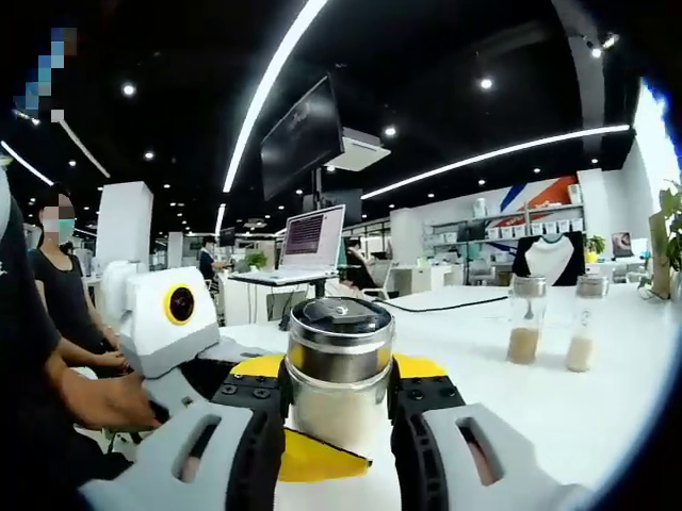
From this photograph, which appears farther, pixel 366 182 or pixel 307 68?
pixel 366 182

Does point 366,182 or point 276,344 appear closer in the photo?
point 276,344

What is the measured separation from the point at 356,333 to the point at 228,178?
4.565m

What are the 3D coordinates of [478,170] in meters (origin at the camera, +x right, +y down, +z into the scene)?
(3.156, -1.912, 4.106)

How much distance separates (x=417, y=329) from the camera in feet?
1.505

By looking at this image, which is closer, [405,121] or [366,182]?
[405,121]

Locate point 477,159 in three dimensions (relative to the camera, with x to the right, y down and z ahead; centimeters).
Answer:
(235.8, -163.9, 303.8)

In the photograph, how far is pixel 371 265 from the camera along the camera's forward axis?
2.679 m

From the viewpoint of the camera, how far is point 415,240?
17.589 ft

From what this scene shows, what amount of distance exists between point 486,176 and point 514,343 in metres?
5.515

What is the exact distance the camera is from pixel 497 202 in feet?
13.858

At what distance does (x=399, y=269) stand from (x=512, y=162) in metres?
3.486

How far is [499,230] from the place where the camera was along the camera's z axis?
405.9cm

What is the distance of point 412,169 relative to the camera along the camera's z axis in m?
4.389

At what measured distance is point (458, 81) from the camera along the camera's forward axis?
1800 mm

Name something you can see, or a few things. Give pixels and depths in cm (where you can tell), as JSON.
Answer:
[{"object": "metal lid", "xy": [341, 335], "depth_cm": 7.9}, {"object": "white table", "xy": [596, 395]}, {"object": "seasoning bottle", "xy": [339, 376], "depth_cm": 8.0}]

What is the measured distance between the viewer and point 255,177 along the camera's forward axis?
4.552 meters

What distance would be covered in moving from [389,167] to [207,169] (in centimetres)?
378.9
